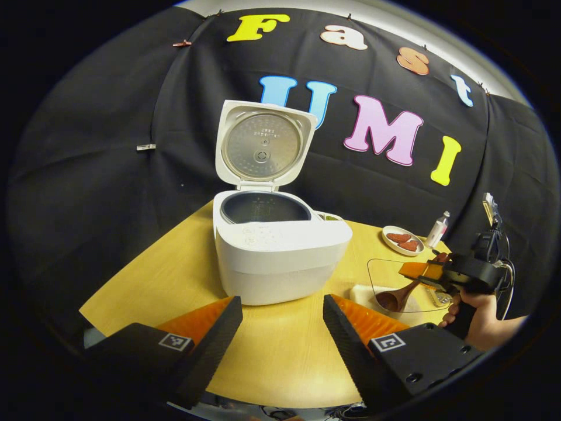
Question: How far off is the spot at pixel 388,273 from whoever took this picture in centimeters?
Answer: Approx. 46.2 cm.

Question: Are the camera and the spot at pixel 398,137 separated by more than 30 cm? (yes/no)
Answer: Yes.

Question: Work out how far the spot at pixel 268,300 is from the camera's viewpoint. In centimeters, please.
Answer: Approx. 30.9 cm.

